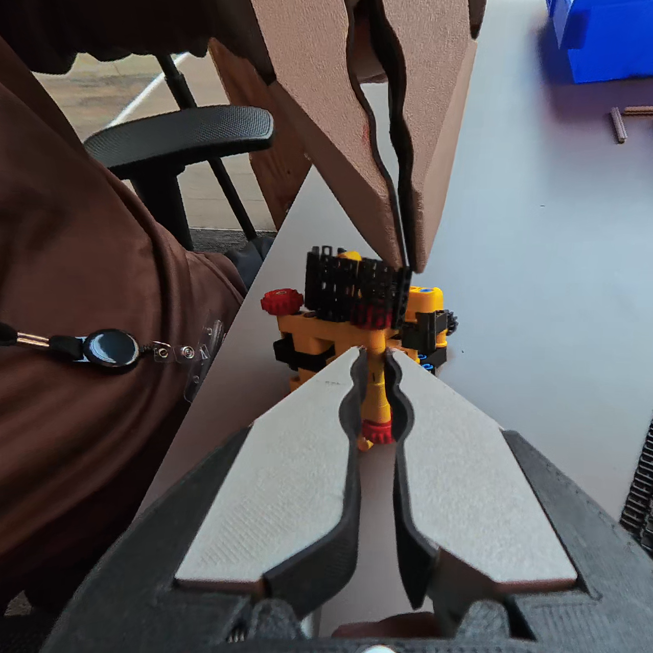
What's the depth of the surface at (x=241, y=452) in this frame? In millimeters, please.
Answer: 88 millimeters
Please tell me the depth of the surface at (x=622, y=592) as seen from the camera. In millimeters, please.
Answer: 52 millimeters
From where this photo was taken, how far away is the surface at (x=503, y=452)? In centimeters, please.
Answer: 8.2 centimeters
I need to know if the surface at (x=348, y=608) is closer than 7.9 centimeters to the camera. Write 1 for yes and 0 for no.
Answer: 0
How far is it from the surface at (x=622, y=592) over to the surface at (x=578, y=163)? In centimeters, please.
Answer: 30.5 centimeters
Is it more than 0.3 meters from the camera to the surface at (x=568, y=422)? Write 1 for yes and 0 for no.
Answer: 0
